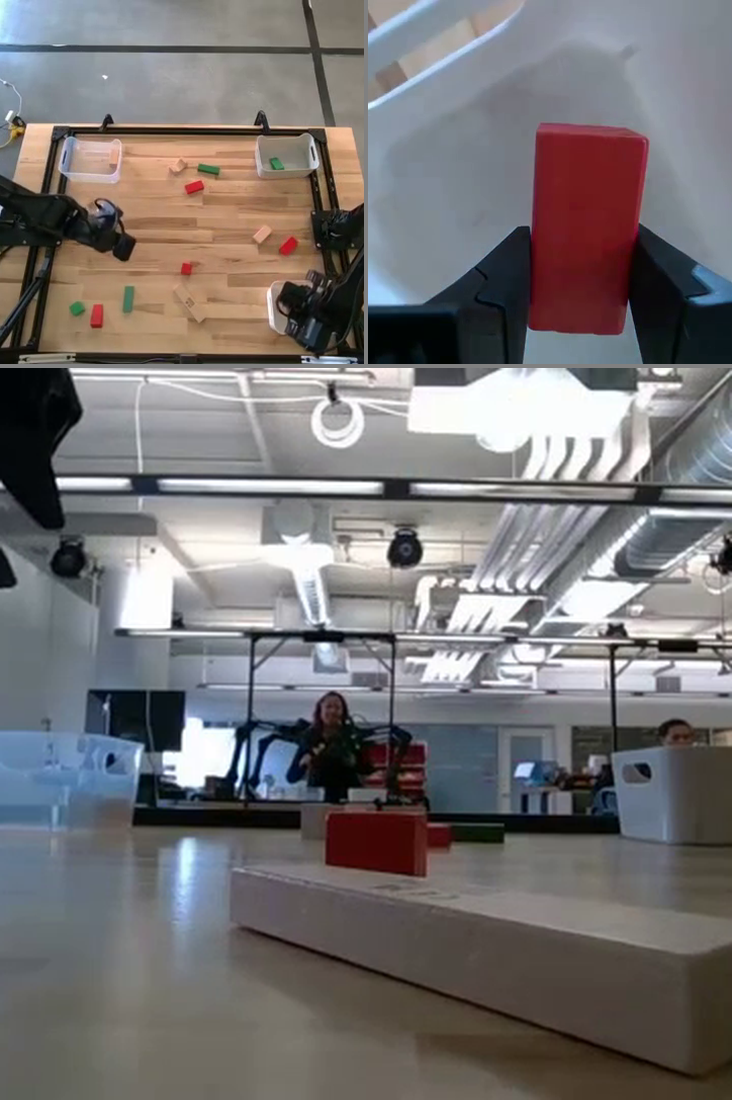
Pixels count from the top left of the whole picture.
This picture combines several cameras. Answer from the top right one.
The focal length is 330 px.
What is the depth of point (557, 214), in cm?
8.5
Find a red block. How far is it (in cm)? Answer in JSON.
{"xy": [588, 202], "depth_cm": 8.4}
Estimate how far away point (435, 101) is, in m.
0.148
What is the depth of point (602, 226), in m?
0.085
